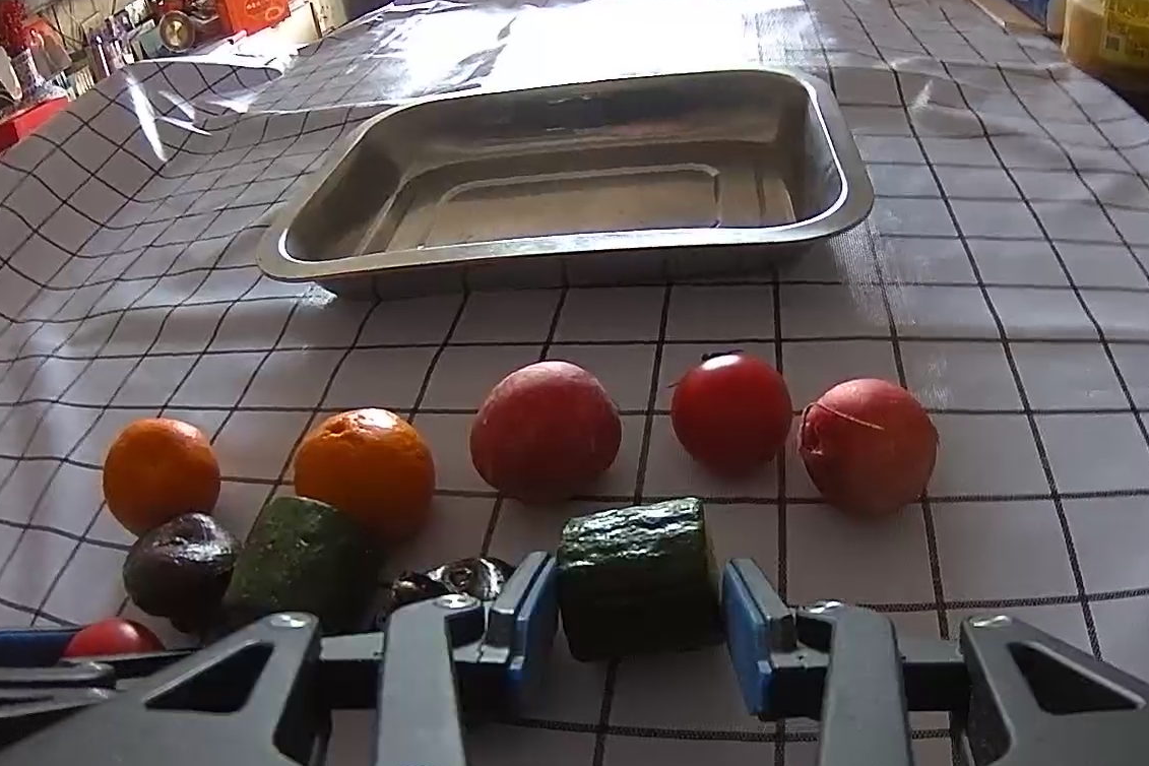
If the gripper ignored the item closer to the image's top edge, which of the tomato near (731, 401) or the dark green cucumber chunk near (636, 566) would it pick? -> the dark green cucumber chunk
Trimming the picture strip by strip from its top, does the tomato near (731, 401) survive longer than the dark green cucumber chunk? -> no
